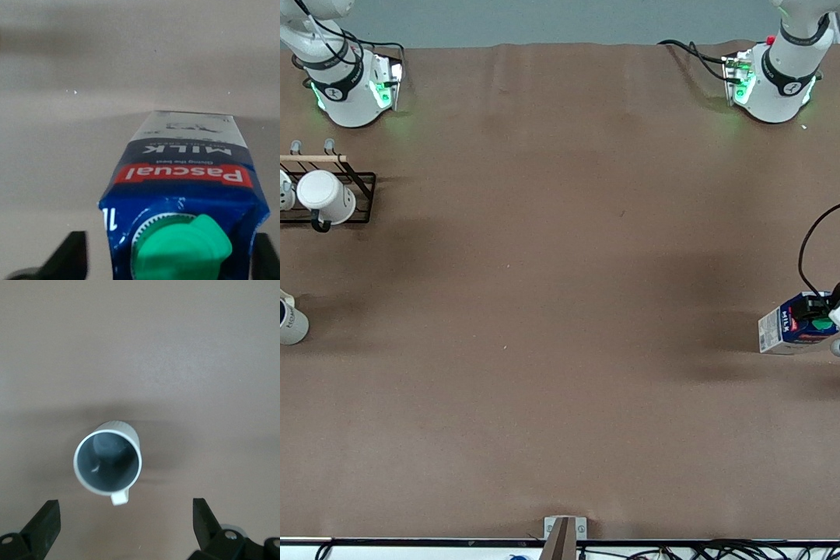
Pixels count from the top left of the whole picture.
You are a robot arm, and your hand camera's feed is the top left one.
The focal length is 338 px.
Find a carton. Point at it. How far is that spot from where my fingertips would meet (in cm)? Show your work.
Where the fingertips would meet: pixel (168, 257), depth ≈ 16.4 cm
Carton: pixel (183, 179), depth ≈ 12.7 cm
Forward = object depth - fingertip depth = 12.7 - 16.4 = -3.7 cm
Right of the fingertips ≈ 0.8 cm
Down from the fingertips ≈ -4.3 cm
Total distance = √(forward² + right² + down²) = √((-3.7)² + 0.8² + (-4.3)²) = 5.7 cm
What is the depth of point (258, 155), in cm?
30.6
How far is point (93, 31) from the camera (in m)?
0.282
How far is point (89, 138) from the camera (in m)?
0.303
